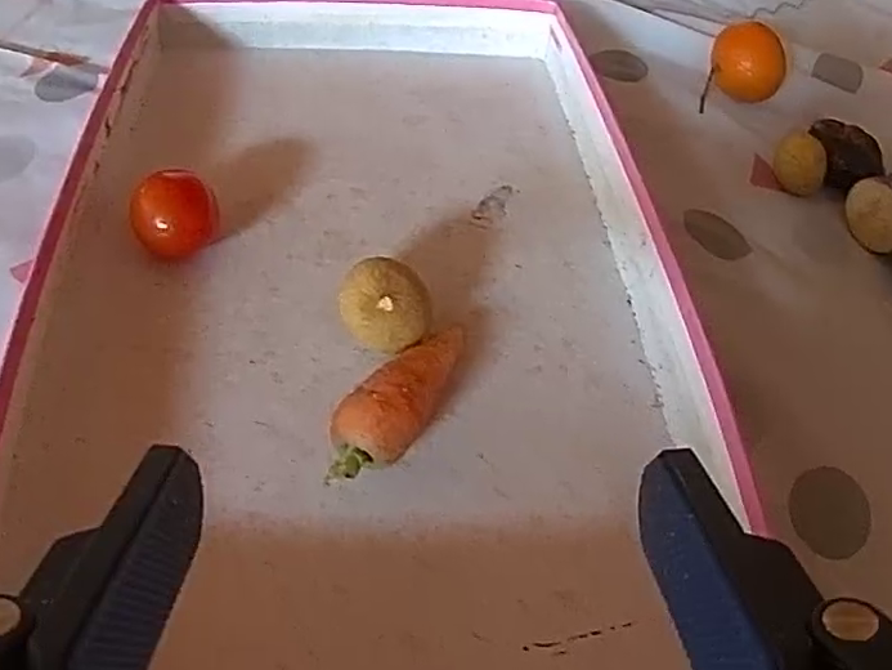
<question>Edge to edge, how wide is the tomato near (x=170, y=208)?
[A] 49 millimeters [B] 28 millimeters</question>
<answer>B</answer>
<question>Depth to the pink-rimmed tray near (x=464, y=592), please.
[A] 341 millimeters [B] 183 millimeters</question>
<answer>B</answer>
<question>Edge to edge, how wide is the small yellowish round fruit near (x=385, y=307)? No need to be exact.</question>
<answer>25 millimeters</answer>
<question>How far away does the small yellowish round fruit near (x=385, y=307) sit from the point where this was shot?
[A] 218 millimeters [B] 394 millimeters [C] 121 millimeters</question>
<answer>A</answer>
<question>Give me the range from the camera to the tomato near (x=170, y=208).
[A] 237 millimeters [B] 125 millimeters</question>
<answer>A</answer>
